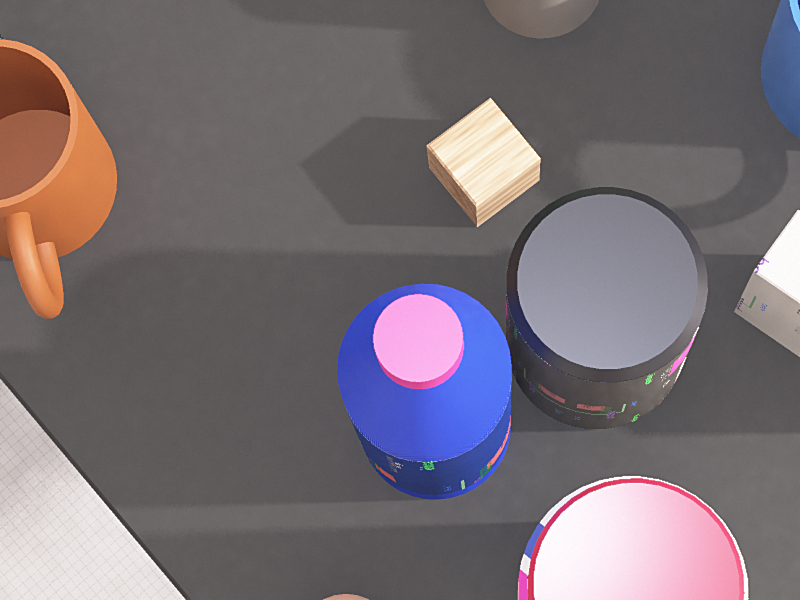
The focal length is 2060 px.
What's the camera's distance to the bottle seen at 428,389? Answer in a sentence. The camera's distance to the bottle seen at 428,389 comes out to 0.707 metres.
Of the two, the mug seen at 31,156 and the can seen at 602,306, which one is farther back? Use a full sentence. Comparing the can seen at 602,306 and the mug seen at 31,156, the more distant object is the mug.
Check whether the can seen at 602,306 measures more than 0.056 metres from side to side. Yes.
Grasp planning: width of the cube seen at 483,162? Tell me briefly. Measured across, the cube seen at 483,162 comes to 0.040 metres.
